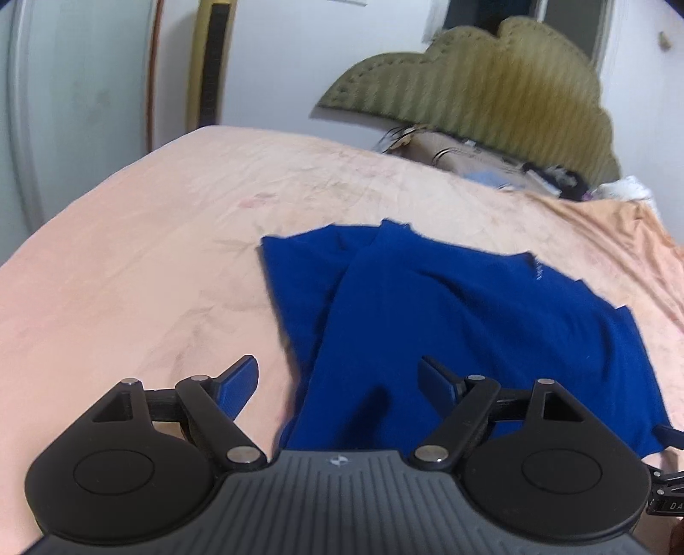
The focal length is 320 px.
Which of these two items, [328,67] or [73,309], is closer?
[73,309]

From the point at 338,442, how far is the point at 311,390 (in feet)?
0.108

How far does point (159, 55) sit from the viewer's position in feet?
3.066

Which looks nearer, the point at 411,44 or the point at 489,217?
the point at 489,217

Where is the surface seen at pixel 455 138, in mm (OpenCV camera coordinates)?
(544, -676, 1316)

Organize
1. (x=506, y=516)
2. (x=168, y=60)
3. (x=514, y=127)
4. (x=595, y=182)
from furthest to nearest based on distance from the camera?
(x=595, y=182) > (x=514, y=127) > (x=168, y=60) > (x=506, y=516)

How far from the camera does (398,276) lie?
10.76 inches

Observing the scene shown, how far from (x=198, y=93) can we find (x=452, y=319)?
1098 millimetres

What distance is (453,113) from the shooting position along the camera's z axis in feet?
4.112

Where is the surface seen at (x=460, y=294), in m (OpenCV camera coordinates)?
(0.105, 0.009, 0.265)

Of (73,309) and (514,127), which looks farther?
(514,127)

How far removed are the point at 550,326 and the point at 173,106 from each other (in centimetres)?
150.1

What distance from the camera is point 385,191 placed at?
0.455 m

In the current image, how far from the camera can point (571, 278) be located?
0.379m

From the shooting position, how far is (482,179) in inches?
33.60

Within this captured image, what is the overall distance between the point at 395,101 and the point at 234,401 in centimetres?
140.0

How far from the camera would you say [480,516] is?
0.041 m

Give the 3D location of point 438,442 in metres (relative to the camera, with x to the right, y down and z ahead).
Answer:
(0.022, 0.035, 0.062)

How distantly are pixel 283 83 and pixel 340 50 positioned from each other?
278 millimetres

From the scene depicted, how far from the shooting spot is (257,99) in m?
1.155

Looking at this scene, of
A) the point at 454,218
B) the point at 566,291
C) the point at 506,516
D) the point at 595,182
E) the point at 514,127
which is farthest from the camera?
the point at 595,182

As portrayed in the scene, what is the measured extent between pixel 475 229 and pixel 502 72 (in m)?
1.275

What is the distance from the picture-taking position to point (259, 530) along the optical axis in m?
0.040
